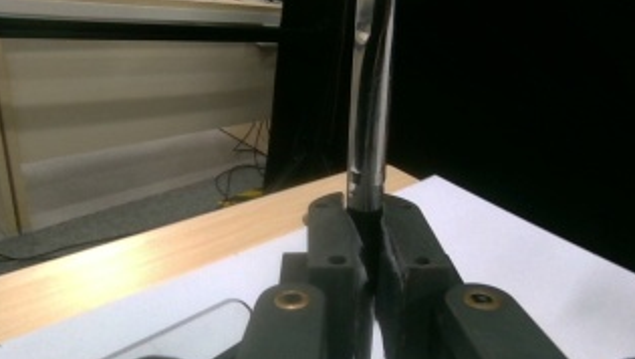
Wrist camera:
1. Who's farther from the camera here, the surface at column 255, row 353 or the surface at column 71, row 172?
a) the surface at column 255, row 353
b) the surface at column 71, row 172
b
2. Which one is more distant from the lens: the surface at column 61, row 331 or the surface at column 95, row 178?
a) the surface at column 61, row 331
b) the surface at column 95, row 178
b
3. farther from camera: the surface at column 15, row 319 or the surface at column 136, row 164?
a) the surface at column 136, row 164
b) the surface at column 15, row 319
a
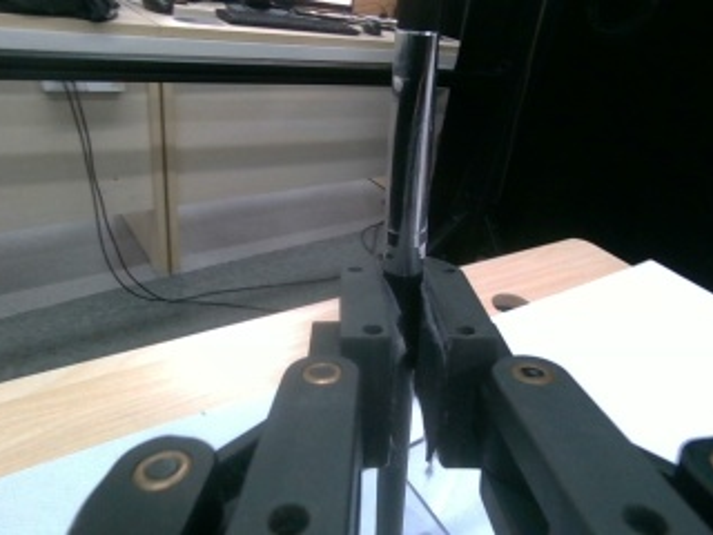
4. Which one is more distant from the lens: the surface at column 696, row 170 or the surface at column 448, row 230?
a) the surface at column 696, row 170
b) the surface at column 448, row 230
b
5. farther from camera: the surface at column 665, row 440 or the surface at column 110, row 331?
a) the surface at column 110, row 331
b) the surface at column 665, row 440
a
